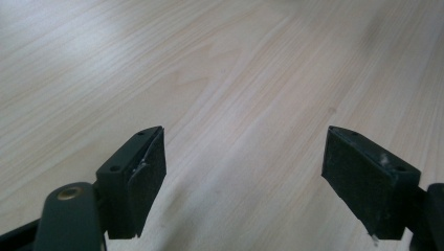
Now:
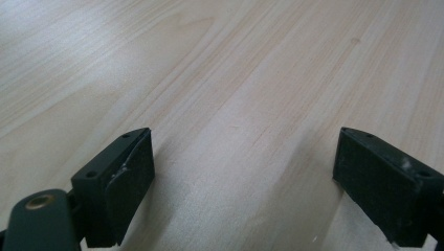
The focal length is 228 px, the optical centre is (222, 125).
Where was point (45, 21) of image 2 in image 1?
[55, 72]
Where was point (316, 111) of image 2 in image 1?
[291, 180]
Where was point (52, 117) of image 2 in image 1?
[58, 172]
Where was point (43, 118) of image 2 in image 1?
[50, 173]
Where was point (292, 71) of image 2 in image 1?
[274, 138]
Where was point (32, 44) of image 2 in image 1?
[43, 95]
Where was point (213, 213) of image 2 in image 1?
out of view
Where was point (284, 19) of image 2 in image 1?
[271, 83]
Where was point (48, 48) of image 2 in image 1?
[57, 101]
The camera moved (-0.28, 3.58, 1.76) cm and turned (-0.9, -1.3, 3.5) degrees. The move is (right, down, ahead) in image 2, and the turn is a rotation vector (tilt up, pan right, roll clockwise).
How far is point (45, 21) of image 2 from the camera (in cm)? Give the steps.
In image 1: (55, 72)
Lens distortion: small
Without the rotation = (55, 72) rotated by (0.9, 1.3, -3.5) degrees = (59, 79)
Shift in y = 79 - 21 = 58 px
Pixels from centre = 79 - 125 = -46 px
Depth = (focal length * move down - pixels from centre * move ahead) / shift = (228 * 3.58 - (-46) * 1.76) / 58 = (816.24 - (-80.96)) / 58 = 897.2 / 58 = 15.5 cm
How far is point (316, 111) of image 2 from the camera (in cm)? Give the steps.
In image 1: (291, 180)
Lens distortion: small
Without the rotation = (291, 180) rotated by (0.9, 1.3, -3.5) degrees = (300, 172)
Shift in y = 172 - 111 = 61 px
Pixels from centre = 172 - 125 = 47 px
Depth = (focal length * move down - pixels from centre * move ahead) / shift = (228 * 3.58 - 47 * 1.76) / 61 = (816.24 - 82.72) / 61 = 733.52 / 61 = 12.0 cm
